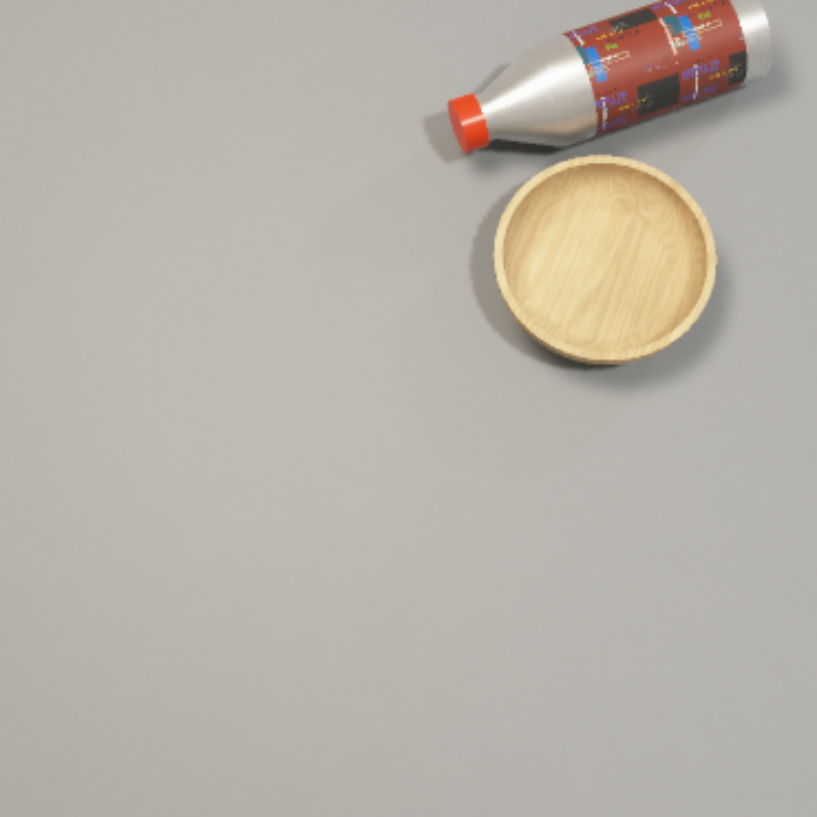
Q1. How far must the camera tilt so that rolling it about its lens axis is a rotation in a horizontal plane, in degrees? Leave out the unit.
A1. 17

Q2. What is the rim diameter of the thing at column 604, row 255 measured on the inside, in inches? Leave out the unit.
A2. 4.3

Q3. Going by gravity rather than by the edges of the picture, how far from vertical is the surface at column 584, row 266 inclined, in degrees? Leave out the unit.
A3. 90

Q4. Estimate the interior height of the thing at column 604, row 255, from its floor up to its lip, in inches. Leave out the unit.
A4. 1.0

